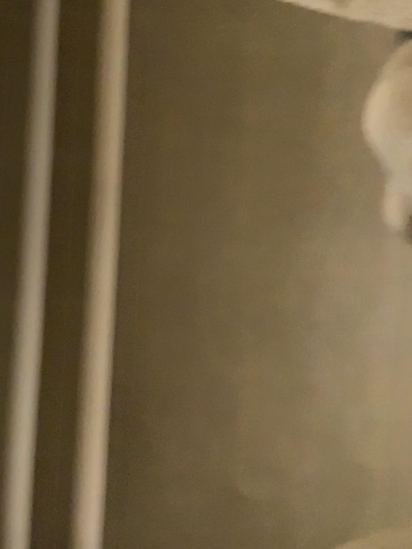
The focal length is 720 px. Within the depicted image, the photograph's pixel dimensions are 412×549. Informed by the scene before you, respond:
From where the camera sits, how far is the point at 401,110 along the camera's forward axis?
1.24m

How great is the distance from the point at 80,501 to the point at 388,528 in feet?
3.51

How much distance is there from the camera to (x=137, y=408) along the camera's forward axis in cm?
242

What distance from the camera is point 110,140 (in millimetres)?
2401

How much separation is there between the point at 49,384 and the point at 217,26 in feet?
4.58

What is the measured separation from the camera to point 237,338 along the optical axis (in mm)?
2523

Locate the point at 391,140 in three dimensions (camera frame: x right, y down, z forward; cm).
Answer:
(33, -24, 127)

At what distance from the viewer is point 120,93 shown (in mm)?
2398

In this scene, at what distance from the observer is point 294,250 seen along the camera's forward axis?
254 centimetres

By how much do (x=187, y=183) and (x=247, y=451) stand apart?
96cm

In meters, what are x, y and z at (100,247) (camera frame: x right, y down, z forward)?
(-0.36, -0.09, 2.43)

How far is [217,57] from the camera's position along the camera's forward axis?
2.55m

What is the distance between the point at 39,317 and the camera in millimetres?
2408

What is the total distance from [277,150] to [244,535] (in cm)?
135

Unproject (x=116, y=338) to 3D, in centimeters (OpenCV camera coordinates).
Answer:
(-29, 21, 238)

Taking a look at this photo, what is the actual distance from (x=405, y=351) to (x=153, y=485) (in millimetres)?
958

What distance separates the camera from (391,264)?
2.45 meters
